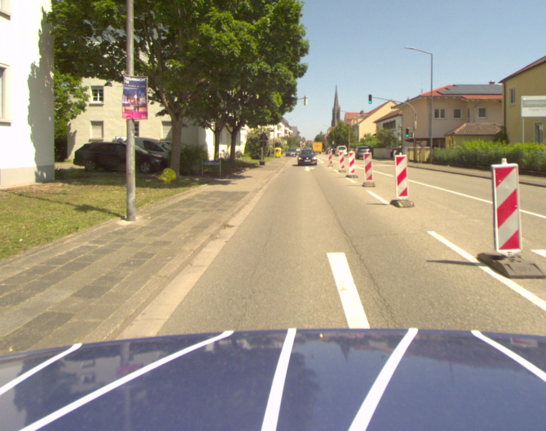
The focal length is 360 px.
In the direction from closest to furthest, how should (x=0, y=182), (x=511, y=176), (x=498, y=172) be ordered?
(x=0, y=182)
(x=511, y=176)
(x=498, y=172)

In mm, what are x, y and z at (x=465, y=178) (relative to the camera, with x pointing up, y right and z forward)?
(1857, 9452, 16929)

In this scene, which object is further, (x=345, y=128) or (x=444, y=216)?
(x=345, y=128)

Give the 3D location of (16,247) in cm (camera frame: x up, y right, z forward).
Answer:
(-40, -371, 561)

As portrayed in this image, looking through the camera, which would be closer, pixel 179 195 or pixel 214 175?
pixel 179 195

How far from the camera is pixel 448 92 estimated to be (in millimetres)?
34978

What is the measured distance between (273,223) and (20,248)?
14.5ft

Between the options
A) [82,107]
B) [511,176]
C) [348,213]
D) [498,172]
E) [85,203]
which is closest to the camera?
[348,213]

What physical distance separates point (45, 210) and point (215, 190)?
5.98 metres

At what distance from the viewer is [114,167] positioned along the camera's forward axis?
57.5ft

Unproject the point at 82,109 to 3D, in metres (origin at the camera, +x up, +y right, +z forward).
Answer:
(8.67, -15.25, 28.66)

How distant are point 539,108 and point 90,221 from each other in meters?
23.1

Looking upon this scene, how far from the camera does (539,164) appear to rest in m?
15.7

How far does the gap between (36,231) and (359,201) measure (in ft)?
25.4

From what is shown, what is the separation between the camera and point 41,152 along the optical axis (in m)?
11.7

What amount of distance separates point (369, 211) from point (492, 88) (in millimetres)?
37505

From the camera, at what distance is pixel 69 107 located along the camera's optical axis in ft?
87.3

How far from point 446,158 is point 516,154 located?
840 cm

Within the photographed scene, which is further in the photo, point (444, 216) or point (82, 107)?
point (82, 107)

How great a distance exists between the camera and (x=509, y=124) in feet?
87.2

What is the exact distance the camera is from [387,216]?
27.4 ft

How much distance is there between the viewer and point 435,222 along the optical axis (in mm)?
7753

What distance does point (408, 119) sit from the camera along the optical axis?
1668 inches
